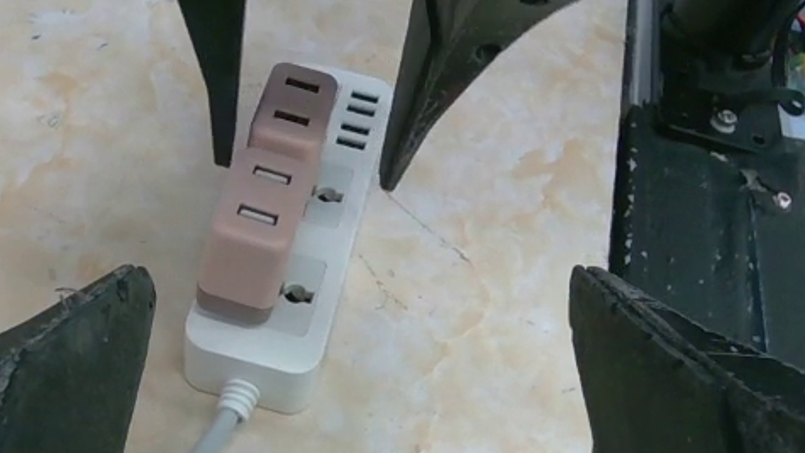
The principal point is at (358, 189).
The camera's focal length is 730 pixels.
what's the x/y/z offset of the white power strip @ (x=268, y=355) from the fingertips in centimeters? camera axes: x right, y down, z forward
-3.0, 3.6, 9.8
